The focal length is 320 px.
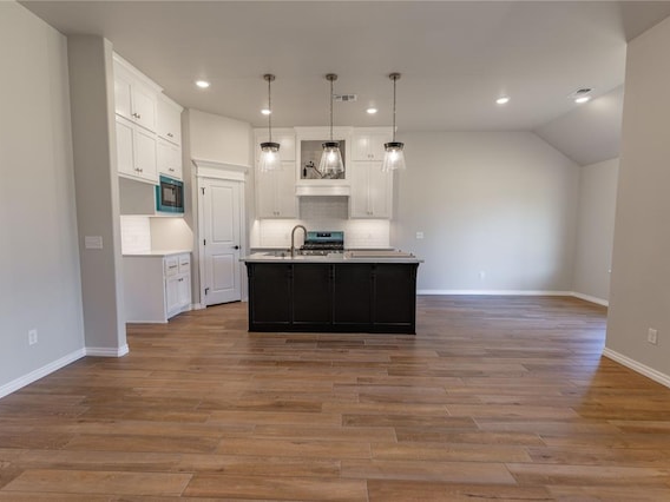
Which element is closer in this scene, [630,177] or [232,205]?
[630,177]

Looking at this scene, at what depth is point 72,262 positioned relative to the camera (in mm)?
3007

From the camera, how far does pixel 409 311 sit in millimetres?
3863

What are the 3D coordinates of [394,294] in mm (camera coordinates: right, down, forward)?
(711, 517, 3857)

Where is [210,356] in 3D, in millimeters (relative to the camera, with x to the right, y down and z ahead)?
(-1248, 1056, 3190)

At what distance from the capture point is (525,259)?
6063 millimetres

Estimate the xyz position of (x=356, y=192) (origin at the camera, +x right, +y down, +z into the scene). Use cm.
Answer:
(39, -105, 579)

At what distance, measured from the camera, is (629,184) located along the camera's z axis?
3.01m

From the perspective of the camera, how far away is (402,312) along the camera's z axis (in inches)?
152

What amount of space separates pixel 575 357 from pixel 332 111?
14.2 feet

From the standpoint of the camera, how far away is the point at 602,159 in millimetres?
5366

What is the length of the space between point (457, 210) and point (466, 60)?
307 cm

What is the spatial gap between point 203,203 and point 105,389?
305 centimetres

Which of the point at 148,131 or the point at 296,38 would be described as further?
the point at 148,131

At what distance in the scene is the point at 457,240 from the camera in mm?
6087

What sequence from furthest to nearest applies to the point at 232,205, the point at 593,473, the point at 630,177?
the point at 232,205, the point at 630,177, the point at 593,473

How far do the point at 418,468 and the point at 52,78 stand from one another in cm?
411

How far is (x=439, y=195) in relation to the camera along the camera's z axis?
19.8 feet

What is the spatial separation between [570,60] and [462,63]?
110 cm

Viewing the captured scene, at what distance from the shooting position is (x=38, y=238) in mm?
2675

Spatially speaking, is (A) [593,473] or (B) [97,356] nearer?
(A) [593,473]

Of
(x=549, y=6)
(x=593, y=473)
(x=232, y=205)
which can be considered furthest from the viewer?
(x=232, y=205)

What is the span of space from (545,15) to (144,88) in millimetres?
4162
